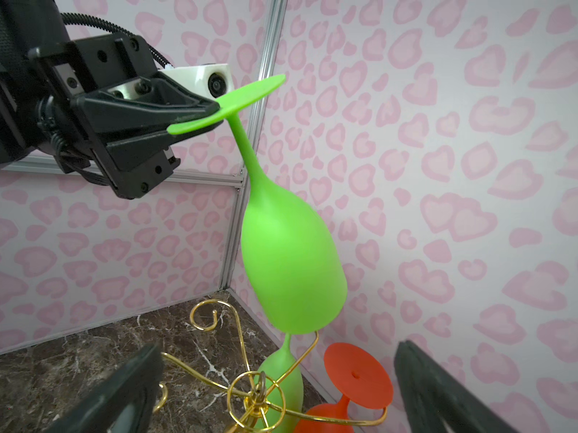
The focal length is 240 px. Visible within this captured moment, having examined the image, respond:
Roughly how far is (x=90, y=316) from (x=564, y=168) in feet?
3.502

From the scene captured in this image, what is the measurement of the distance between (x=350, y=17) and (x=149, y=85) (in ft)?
2.011

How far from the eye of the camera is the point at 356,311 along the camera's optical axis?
598mm

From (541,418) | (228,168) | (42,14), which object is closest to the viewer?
(42,14)

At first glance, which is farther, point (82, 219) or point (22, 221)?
point (82, 219)

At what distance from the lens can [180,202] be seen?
73.3cm

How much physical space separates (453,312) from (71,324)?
92.6 cm

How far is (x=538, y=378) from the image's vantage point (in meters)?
0.395

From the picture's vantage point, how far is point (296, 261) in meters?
0.168

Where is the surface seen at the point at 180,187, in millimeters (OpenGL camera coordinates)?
(-331, 81, -718)

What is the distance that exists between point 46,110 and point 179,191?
0.563 meters

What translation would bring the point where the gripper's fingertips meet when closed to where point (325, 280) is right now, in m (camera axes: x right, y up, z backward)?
(0.032, 0.007, -0.086)

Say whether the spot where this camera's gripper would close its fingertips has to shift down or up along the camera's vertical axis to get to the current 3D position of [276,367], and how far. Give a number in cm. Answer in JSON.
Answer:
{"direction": "down", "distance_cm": 15.0}

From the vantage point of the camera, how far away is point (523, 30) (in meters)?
0.407

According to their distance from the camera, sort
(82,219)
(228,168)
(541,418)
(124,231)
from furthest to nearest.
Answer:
(228,168), (124,231), (82,219), (541,418)

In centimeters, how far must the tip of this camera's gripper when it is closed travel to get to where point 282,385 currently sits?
28.5

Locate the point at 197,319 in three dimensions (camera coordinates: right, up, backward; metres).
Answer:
(-0.284, -0.298, -0.732)

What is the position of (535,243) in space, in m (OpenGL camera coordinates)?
(0.386, -0.040, -0.400)

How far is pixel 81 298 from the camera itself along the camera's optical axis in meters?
0.630

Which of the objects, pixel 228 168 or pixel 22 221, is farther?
pixel 228 168

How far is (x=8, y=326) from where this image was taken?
1.765 ft

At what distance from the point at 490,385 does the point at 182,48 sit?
3.042 feet

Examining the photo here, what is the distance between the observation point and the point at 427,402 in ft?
0.256

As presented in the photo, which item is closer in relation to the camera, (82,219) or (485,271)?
(485,271)

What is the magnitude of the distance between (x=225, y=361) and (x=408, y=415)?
651 mm

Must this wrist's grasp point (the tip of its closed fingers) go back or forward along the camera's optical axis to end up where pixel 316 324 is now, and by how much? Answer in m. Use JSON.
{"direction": "forward", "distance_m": 0.093}

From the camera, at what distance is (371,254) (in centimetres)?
57.3
